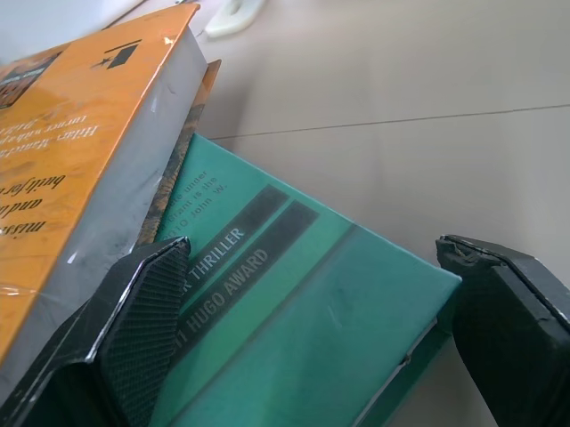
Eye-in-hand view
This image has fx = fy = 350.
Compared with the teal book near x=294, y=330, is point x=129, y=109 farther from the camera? Yes
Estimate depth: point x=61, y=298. About 8.9 cm
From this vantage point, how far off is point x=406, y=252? About 8.2 cm
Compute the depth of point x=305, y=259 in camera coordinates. About 9.0 cm
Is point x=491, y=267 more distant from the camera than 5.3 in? No
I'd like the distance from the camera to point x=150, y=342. About 7.1 cm
